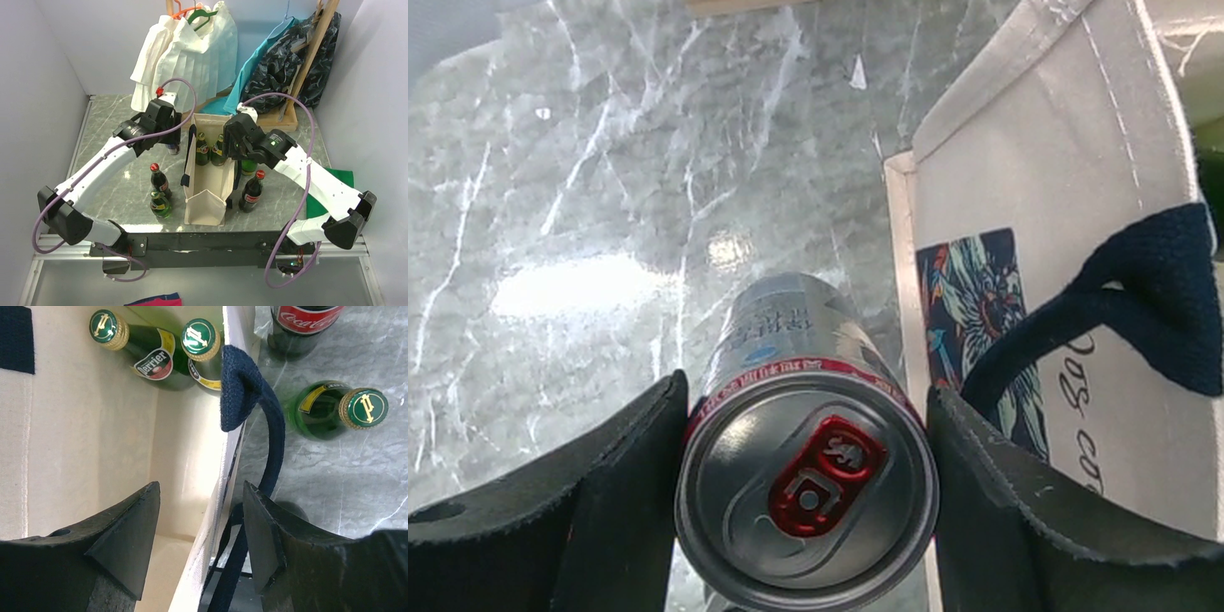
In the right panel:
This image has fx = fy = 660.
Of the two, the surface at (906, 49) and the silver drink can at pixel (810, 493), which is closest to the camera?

the silver drink can at pixel (810, 493)

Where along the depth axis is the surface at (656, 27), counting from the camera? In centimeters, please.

about 37.2 cm

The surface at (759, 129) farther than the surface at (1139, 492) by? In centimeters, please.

about 21.0 cm

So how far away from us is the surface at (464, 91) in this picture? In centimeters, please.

about 36.8 cm

